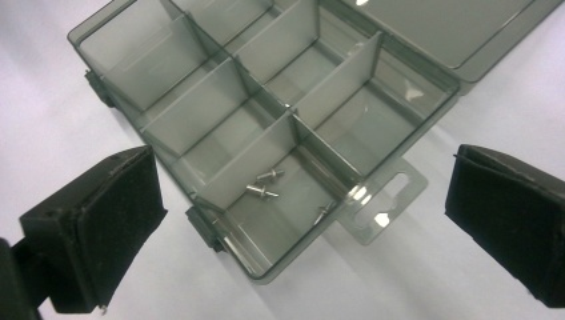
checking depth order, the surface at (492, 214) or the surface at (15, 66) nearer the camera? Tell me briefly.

Should be the surface at (492, 214).

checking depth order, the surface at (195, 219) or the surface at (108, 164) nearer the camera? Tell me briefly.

Should be the surface at (108, 164).

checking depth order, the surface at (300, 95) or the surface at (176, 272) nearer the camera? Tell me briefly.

Should be the surface at (176, 272).

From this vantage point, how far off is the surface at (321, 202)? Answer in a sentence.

I'd estimate 6.6 in.

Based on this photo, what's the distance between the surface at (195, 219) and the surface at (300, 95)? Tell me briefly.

Around 4.1 in, point to point.

